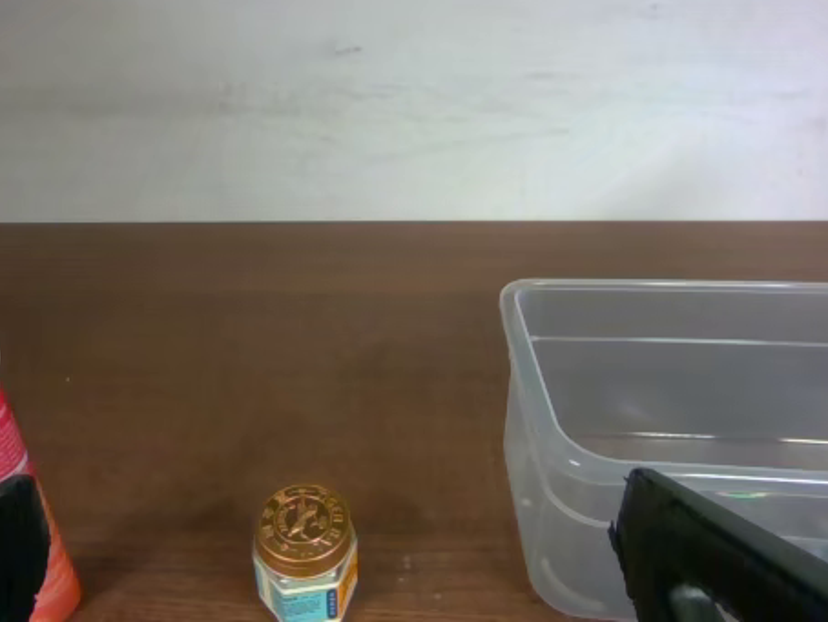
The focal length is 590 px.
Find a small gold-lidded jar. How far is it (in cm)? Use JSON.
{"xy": [305, 533], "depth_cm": 23.8}
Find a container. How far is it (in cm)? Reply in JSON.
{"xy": [734, 385], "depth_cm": 31.5}
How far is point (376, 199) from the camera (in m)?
0.64
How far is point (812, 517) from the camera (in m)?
0.19
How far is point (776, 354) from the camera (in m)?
0.30
